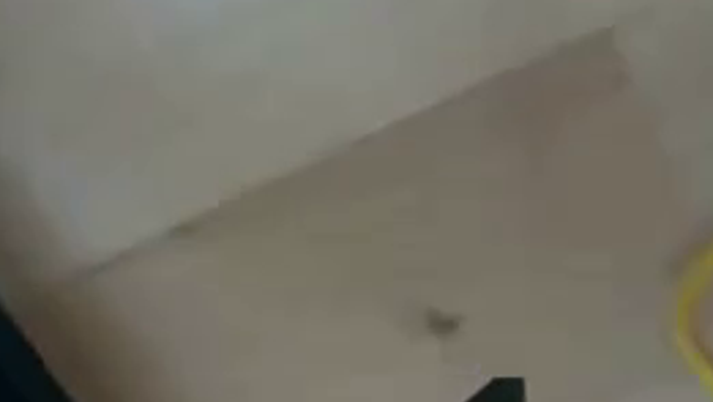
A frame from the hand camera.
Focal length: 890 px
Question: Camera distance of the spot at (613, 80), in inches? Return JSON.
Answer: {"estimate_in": 4.0}

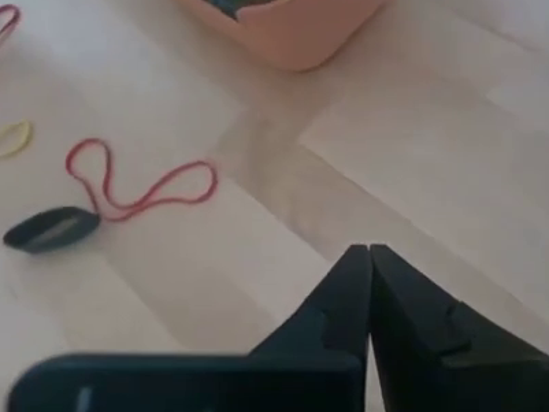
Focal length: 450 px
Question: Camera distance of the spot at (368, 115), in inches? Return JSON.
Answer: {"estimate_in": 11.3}

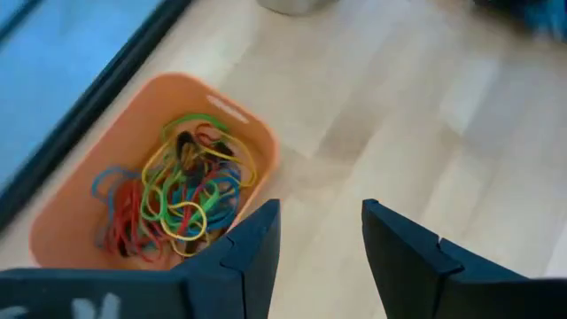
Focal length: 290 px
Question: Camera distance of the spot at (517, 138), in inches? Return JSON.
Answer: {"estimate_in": 13.6}

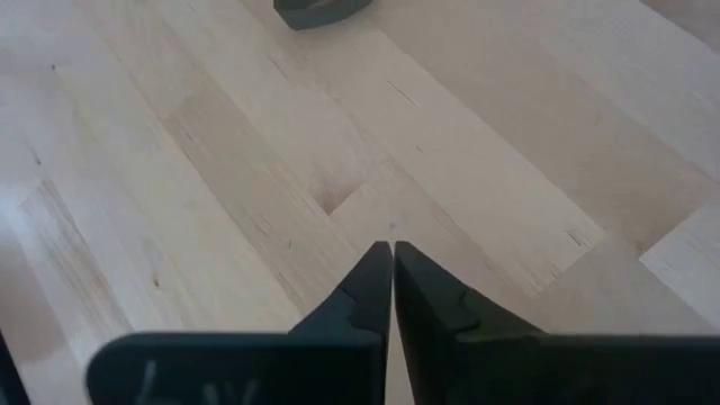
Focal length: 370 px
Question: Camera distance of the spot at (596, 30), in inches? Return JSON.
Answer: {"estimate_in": 7.1}

